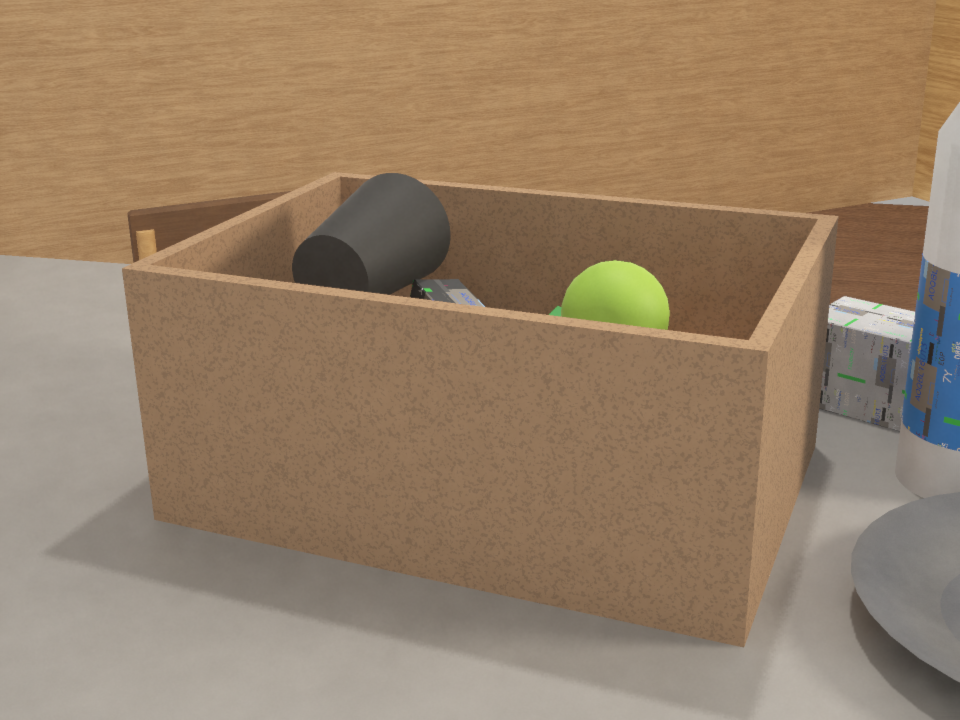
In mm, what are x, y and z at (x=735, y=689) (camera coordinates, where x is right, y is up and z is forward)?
(129, -167, 616)

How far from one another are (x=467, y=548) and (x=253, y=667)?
0.14 meters

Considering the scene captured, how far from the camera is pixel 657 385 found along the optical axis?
614mm

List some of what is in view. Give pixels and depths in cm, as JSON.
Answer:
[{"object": "cup", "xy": [377, 238], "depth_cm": 76.7}]

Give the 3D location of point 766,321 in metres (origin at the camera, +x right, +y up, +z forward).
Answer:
(0.147, 0.020, 0.623)

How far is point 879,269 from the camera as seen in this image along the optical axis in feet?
14.06

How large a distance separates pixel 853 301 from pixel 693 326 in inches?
6.46

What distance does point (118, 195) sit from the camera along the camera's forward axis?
379.0 centimetres

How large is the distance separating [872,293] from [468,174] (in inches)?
56.44

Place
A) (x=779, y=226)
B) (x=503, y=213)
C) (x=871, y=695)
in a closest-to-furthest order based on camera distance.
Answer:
(x=871, y=695) < (x=779, y=226) < (x=503, y=213)

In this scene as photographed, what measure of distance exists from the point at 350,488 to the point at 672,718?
0.755 ft

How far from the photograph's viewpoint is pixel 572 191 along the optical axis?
176.55 inches

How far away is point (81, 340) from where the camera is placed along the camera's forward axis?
3.568ft

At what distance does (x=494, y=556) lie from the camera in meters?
0.69

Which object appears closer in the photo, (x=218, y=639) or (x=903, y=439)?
(x=218, y=639)

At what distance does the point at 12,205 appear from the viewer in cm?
366.7

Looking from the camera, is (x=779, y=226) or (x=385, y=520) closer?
(x=385, y=520)

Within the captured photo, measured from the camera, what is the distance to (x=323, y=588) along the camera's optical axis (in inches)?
27.85
